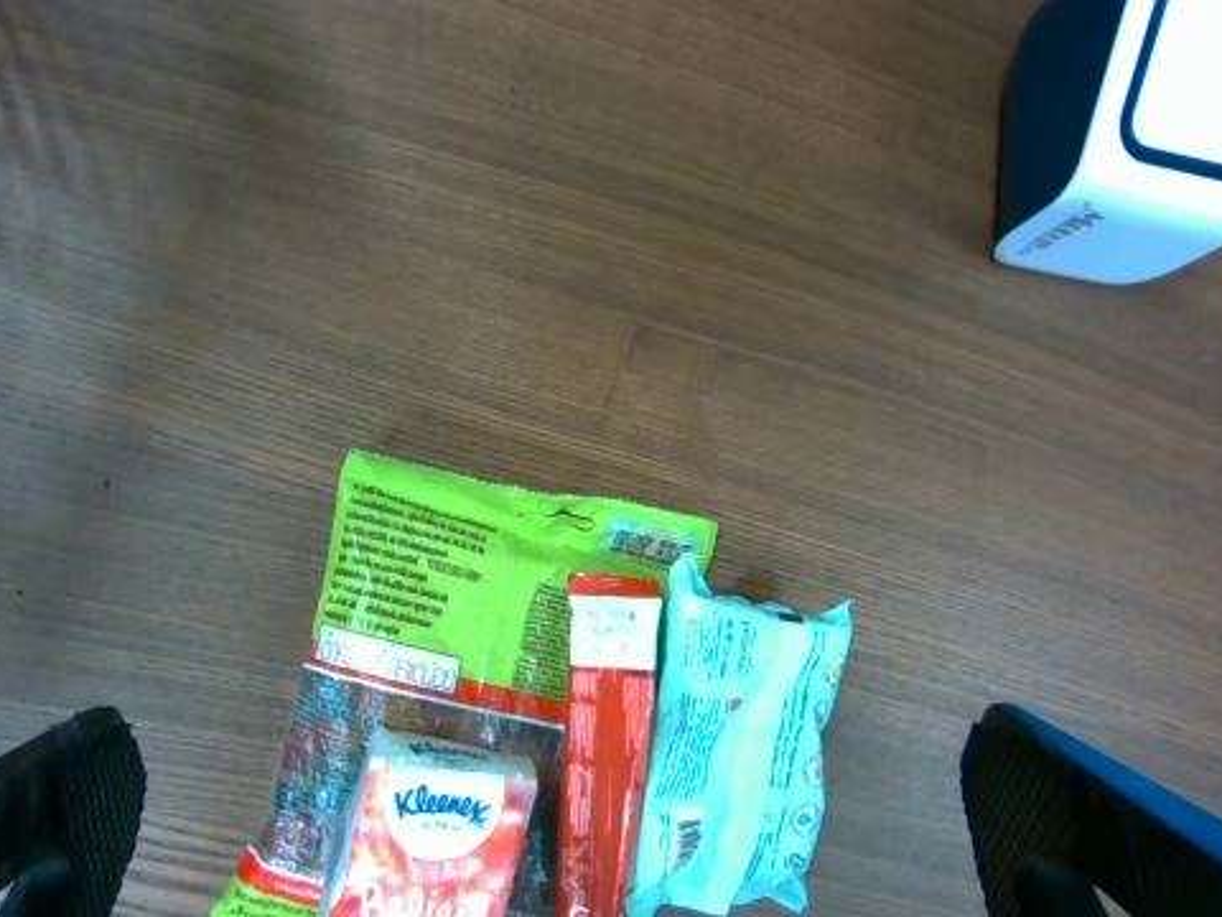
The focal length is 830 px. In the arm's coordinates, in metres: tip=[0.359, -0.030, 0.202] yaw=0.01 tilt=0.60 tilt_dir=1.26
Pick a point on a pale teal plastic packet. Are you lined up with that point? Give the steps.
Pale teal plastic packet: at (754, 658)
Going straight down, the gripper lands at: (433, 618)
Error right in the image: about 0.112 m
Error up in the image: about -0.013 m
Image right, in the arm's axes = (cos(yaw), sin(yaw)) = (cos(0.01), sin(0.01)) = (1.000, 0.010)
Image up, in the arm's axes = (-sin(yaw), cos(yaw)) = (-0.010, 1.000)
Move = error right * image right + error up * image up = 0.112 * (1.000, 0.010) + (-0.013) * (-0.010, 1.000) = (0.112, -0.012) m
Target = tip + move = (0.359, -0.030) + (0.112, -0.012) = (0.471, -0.042) m
Distance to move = sqrt(0.112^2 + (-0.012)^2) = 0.113 m
Lined up (within 0.02 m)? 0.113 >= 0.02, so no
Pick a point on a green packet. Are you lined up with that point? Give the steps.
Green packet: at (456, 548)
Going straight down, the gripper lands at: (433, 618)
Error right in the image: about 0.008 m
Error up in the image: about 0.024 m
Image right, in the arm's axes = (cos(yaw), sin(yaw)) = (cos(0.01), sin(0.01)) = (1.000, 0.010)
Image up, in the arm's axes = (-sin(yaw), cos(yaw)) = (-0.010, 1.000)
Move = error right * image right + error up * image up = 0.008 * (1.000, 0.010) + 0.024 * (-0.010, 1.000) = (0.008, 0.024) m
Target = tip + move = (0.359, -0.030) + (0.008, 0.024) = (0.367, -0.006) m
Distance to move = sqrt(0.008^2 + 0.024^2) = 0.025 m
Lined up (within 0.02 m)? 0.025 >= 0.02, so no
